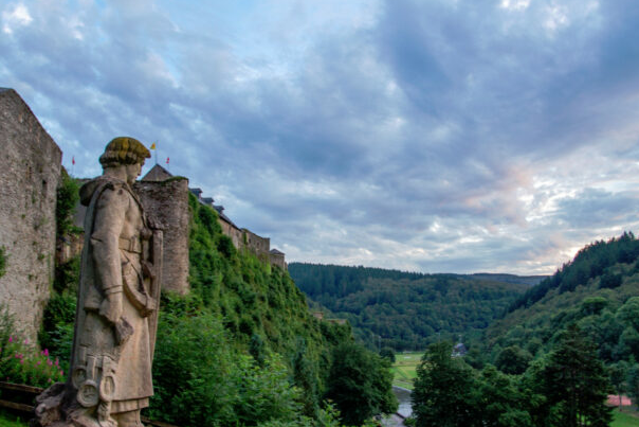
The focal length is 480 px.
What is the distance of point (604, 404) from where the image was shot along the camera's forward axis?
35.8 m

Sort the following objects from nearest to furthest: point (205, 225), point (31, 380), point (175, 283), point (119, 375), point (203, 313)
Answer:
1. point (119, 375)
2. point (31, 380)
3. point (203, 313)
4. point (175, 283)
5. point (205, 225)

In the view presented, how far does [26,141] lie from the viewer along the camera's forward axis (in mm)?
16762

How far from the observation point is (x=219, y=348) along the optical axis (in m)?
11.2

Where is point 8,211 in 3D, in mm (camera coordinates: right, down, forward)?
(-10026, -56, 15380)

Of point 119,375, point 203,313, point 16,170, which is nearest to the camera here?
point 119,375

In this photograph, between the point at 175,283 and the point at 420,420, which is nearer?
the point at 175,283

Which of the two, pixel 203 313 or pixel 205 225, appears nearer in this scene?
pixel 203 313

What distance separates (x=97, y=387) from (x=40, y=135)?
53.8 feet

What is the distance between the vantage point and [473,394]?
116 feet

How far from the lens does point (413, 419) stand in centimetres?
3613

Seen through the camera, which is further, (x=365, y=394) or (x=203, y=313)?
(x=365, y=394)

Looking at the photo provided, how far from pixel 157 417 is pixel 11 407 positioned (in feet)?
9.12

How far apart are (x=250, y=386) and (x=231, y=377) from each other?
528 mm

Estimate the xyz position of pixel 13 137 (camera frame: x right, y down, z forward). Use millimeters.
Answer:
(-9985, -2467, 15630)

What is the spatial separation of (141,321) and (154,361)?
6.20 meters

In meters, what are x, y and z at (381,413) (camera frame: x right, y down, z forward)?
(5.33, 17.29, 40.86)

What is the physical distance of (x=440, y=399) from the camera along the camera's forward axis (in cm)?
3588

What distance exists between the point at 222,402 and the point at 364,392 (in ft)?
92.3

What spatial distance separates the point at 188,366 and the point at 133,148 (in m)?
6.70

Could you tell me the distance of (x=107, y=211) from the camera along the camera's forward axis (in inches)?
198

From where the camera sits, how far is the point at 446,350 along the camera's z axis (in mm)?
37909

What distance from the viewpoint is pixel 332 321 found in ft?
218
